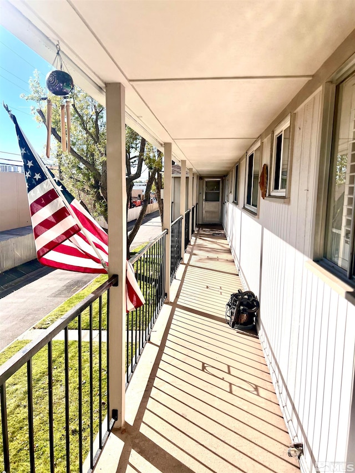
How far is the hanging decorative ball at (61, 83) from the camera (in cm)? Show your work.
Opposite edges: (45, 82), (73, 82)
Actual span ≈ 13.0 cm
Apparent span = 73 - 45 = 28 px
Focal length ≈ 300 px
Distance from the camera = focal length * actual span / apparent span = 300 * 13.0 / 28 = 139.3 cm
